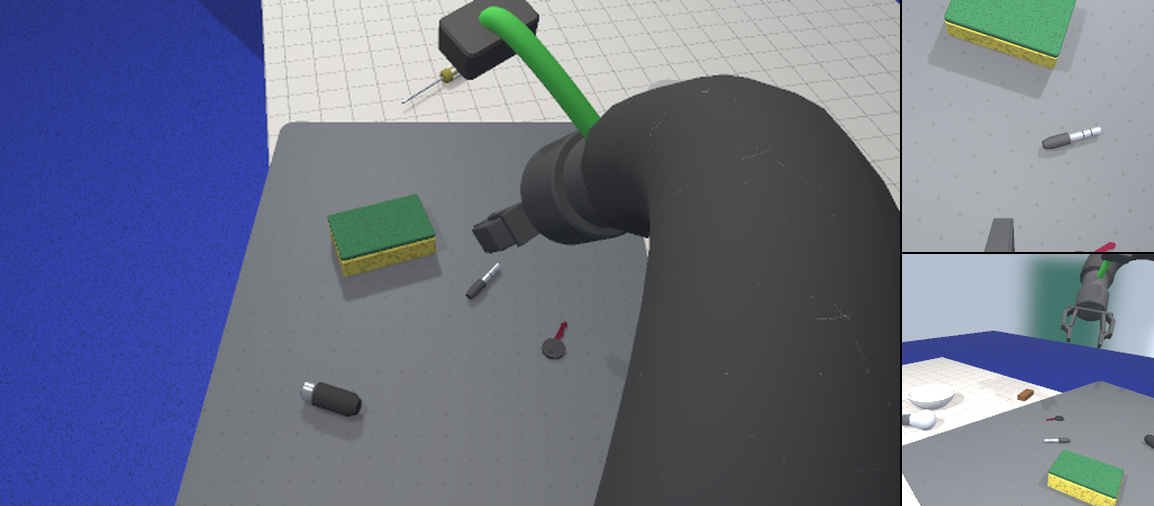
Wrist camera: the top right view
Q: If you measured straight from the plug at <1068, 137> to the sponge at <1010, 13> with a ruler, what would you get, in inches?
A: Close to 4.6 in.
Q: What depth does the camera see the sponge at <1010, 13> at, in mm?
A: Its depth is about 356 mm.
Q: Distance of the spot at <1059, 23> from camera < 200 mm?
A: no
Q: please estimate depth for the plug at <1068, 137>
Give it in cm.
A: The depth is 35.4 cm.
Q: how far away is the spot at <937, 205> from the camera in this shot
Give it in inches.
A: Somewhere near 13.4 in.
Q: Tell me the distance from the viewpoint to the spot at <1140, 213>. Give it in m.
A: Around 0.354 m.
